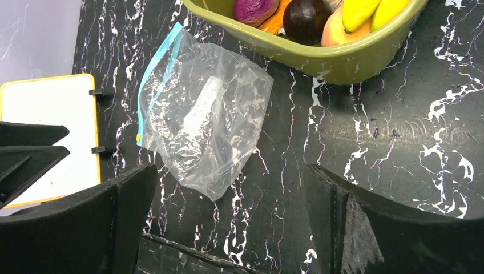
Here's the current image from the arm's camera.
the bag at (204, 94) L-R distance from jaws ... 0.060m to the left.
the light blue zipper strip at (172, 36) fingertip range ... 0.404m.
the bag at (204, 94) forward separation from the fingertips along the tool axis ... 0.289m.
